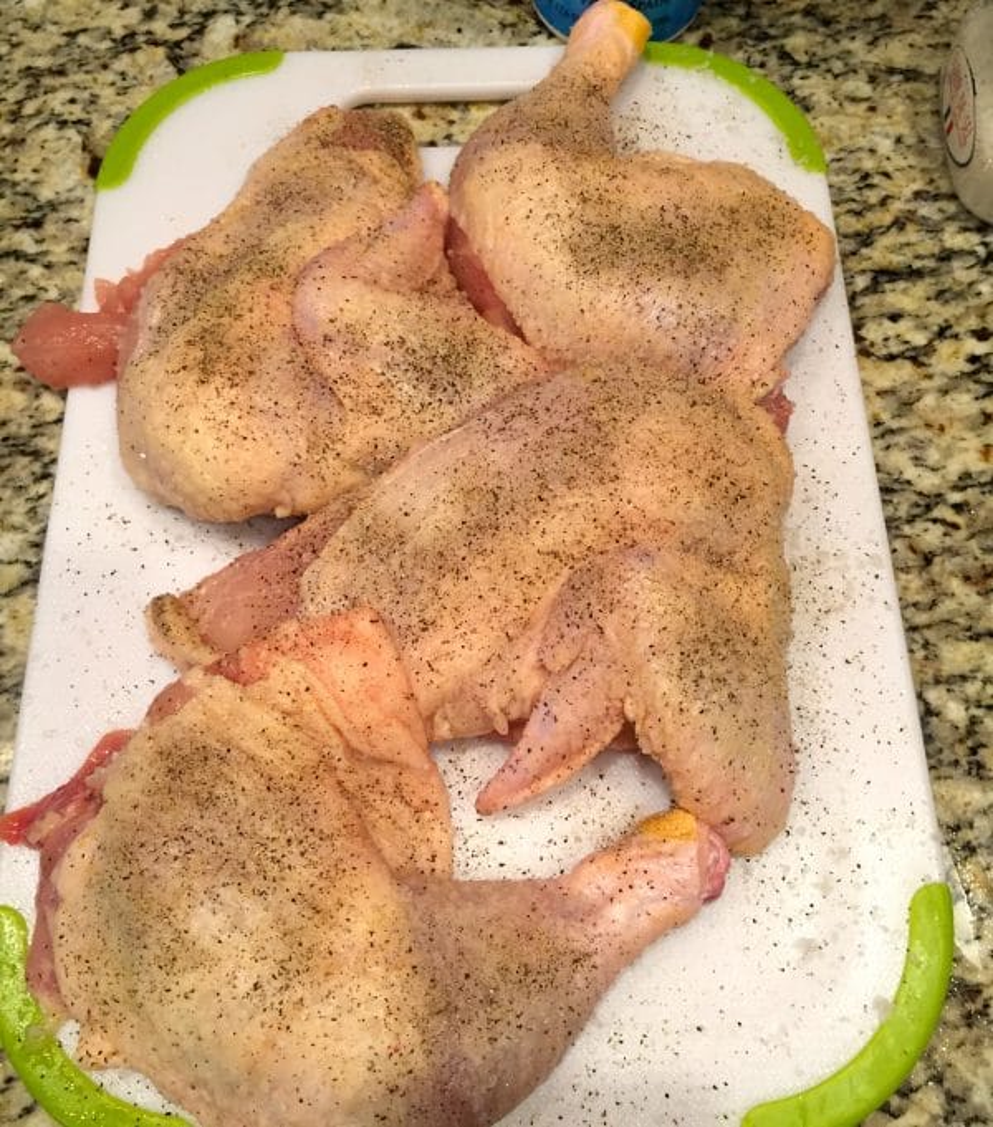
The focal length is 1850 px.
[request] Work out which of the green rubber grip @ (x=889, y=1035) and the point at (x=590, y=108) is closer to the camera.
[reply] Of the green rubber grip @ (x=889, y=1035) and the point at (x=590, y=108), the one in front from the camera's view is the green rubber grip @ (x=889, y=1035).
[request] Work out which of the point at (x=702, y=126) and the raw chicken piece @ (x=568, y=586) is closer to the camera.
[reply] Of the point at (x=702, y=126) and the raw chicken piece @ (x=568, y=586), the one in front from the camera's view is the raw chicken piece @ (x=568, y=586).
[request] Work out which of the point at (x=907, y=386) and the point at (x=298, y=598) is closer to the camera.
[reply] Of the point at (x=907, y=386) and the point at (x=298, y=598), the one in front from the camera's view is the point at (x=298, y=598).
